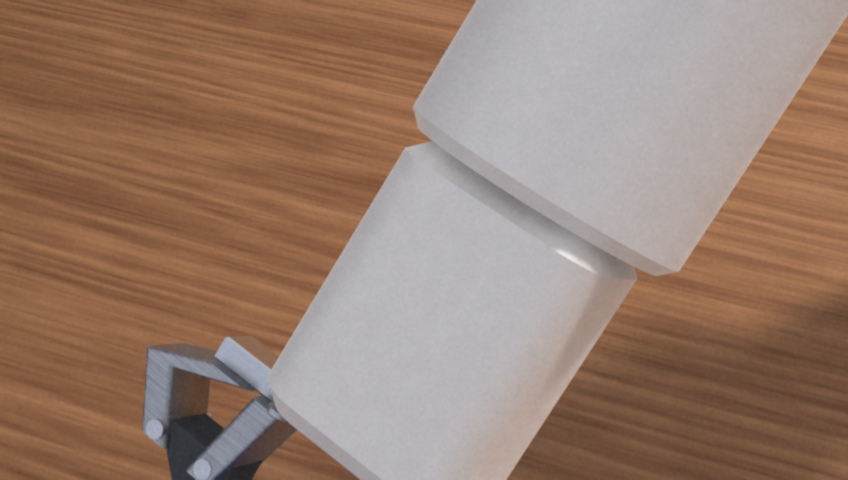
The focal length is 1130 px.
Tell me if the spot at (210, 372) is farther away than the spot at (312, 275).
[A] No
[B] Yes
A
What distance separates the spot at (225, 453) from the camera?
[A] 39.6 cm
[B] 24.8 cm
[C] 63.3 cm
B
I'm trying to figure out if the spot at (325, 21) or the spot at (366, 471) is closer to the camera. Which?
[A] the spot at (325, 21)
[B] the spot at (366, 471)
B
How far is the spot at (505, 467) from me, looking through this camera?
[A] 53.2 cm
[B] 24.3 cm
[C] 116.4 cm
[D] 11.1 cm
B
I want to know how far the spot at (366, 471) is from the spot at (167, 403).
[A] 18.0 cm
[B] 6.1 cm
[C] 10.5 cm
B
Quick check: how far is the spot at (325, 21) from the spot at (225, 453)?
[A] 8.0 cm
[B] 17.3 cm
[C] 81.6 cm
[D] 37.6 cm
D
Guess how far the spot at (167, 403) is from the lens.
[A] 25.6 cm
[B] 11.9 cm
A
